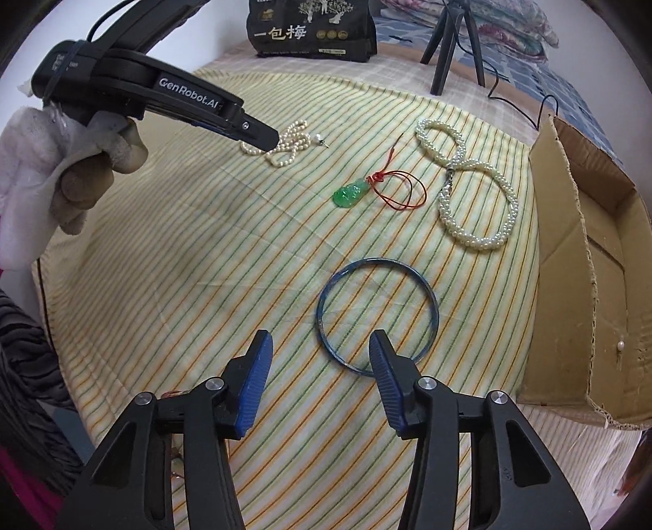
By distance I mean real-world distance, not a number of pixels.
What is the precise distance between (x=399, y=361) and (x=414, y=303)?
0.057 meters

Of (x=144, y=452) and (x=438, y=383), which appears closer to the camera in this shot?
(x=144, y=452)

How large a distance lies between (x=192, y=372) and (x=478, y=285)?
7.44 inches

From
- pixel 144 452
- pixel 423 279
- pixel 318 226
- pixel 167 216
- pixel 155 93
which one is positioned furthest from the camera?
pixel 167 216

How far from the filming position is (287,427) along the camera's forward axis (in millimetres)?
118

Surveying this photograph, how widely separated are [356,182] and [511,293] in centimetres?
13.7

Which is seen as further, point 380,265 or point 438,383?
point 380,265

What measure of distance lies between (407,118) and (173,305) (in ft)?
0.884

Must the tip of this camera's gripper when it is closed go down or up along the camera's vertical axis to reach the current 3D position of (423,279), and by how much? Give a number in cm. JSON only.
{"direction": "up", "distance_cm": 3.1}

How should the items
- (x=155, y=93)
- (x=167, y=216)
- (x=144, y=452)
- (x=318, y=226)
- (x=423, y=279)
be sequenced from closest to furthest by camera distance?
1. (x=144, y=452)
2. (x=155, y=93)
3. (x=423, y=279)
4. (x=318, y=226)
5. (x=167, y=216)

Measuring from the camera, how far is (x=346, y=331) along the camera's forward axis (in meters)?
0.136

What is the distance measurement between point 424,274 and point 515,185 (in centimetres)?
13.9

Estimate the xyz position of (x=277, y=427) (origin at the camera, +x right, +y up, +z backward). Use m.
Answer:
(-0.024, -0.087, -0.118)

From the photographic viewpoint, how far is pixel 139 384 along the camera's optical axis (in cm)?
13.2

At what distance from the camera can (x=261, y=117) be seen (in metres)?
0.232

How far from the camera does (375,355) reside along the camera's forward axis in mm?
103

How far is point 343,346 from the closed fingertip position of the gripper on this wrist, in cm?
1.3

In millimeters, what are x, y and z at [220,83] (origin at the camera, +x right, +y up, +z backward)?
(-160, 300, -294)

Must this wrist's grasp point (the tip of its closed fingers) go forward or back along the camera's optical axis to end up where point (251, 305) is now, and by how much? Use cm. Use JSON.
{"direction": "forward", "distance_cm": 1.9}

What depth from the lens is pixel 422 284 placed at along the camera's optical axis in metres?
0.141

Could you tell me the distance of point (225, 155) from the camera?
210mm

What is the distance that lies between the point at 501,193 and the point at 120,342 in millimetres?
335

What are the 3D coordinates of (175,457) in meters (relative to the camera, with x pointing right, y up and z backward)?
(-0.094, -0.120, -0.107)

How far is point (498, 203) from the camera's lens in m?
0.160

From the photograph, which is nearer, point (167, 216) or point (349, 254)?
point (349, 254)

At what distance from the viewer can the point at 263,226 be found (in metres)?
0.171

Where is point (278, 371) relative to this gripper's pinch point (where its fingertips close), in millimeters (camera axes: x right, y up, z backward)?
(-25, -20, -2)
